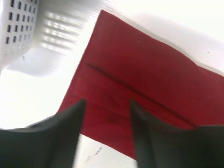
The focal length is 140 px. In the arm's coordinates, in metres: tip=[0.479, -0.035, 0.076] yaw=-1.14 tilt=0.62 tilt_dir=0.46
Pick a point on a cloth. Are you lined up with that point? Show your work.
Cloth: pixel (140, 66)
Going straight down, the gripper lands at: (108, 86)
Error right in the image ~ 0.044 m
Error up in the image ~ 0.031 m
Image right, in the arm's axes = (cos(yaw), sin(yaw)) = (cos(-1.14), sin(-1.14)) = (0.418, -0.909)
Image up, in the arm's axes = (-sin(yaw), cos(yaw)) = (0.909, 0.418)
Move = error right * image right + error up * image up = 0.044 * (0.418, -0.909) + 0.031 * (0.909, 0.418) = (0.047, -0.027) m
Goal = tip + move = (0.479, -0.035) + (0.047, -0.027) = (0.526, -0.062) m
Length of the move = sqrt(0.047**2 + (-0.027)**2) = 0.054 m
Lined up (within 0.02 m)? 0.054 >= 0.02, so no
